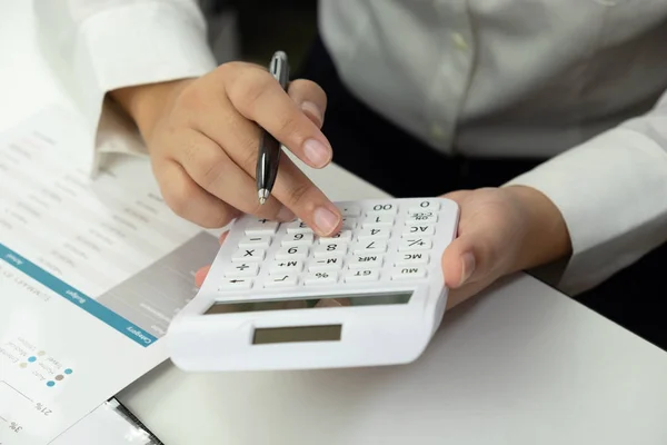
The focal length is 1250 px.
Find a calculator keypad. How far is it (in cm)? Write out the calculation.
Pixel: (339, 253)
Edge pixels: (226, 268), (437, 233)
Size in the image = sqrt((437 - 226)**2 + (268 - 233)**2) = 214 px
True size ~ 9.6 cm
Depth = focal length * true size / size in the image = 1250 * 9.6 / 214 = 56.1 cm
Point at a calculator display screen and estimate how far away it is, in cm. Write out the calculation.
Pixel: (309, 303)
Edge pixels: (205, 314), (411, 296)
Size in the image = sqrt((411 - 205)**2 + (314 - 296)**2) = 207 px
True size ~ 8.7 cm
Depth = focal length * true size / size in the image = 1250 * 8.7 / 207 = 52.5 cm
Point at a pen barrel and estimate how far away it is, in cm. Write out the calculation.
Pixel: (268, 162)
Edge pixels: (265, 188), (270, 135)
Size in the image = sqrt((270 - 265)**2 + (188 - 135)**2) = 53 px
True size ~ 2.5 cm
Depth = focal length * true size / size in the image = 1250 * 2.5 / 53 = 59.0 cm
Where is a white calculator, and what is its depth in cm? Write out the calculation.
Pixel: (320, 292)
Edge pixels: (167, 338), (454, 236)
Size in the image = sqrt((454 - 167)**2 + (338 - 236)**2) = 305 px
True size ~ 12.8 cm
Depth = focal length * true size / size in the image = 1250 * 12.8 / 305 = 52.5 cm
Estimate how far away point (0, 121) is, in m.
0.717
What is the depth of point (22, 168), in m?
0.685
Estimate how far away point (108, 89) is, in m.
0.688
